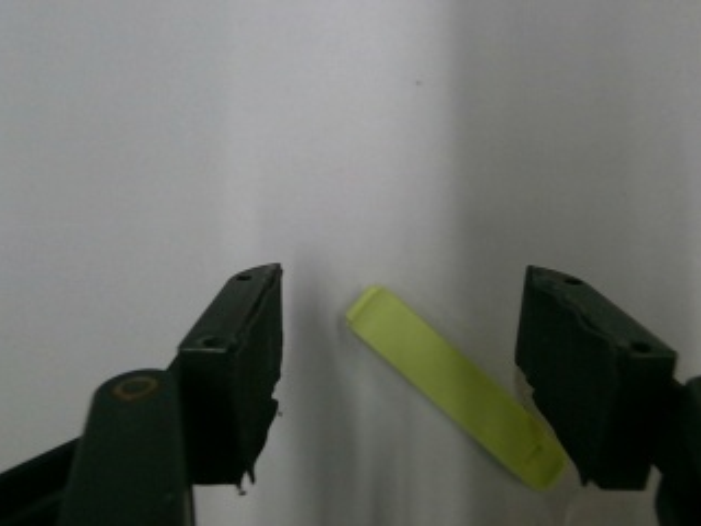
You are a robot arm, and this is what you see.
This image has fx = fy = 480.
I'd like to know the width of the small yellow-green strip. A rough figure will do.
14 mm
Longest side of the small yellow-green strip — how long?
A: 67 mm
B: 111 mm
A: 67 mm
